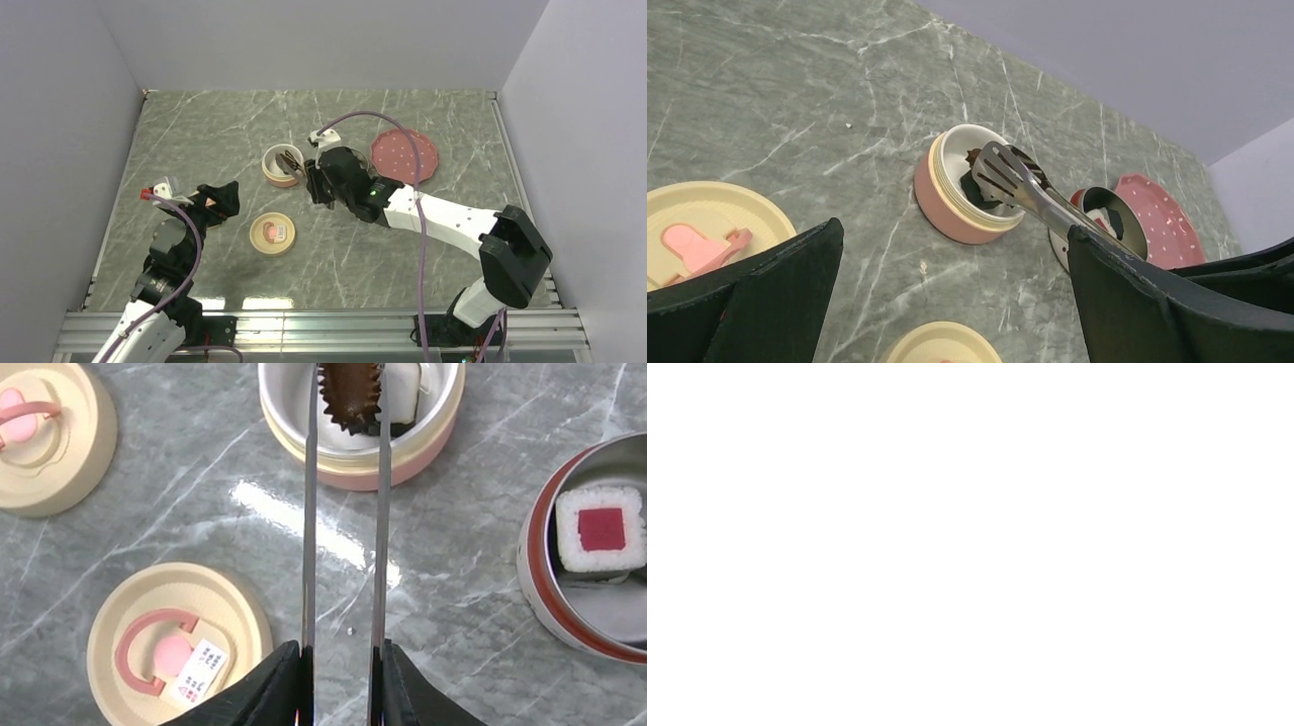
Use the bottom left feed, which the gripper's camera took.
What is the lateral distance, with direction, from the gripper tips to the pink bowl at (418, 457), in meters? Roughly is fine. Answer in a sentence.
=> Lining my fingers up with the pink bowl at (418, 457) takes a sideways move of 0.04 m to the right.
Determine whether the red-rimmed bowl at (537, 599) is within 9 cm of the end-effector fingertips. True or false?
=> False
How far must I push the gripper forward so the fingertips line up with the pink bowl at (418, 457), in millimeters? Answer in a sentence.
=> The pink bowl at (418, 457) lies ahead of the gripper tips, along the gripper axis, by 141 mm.
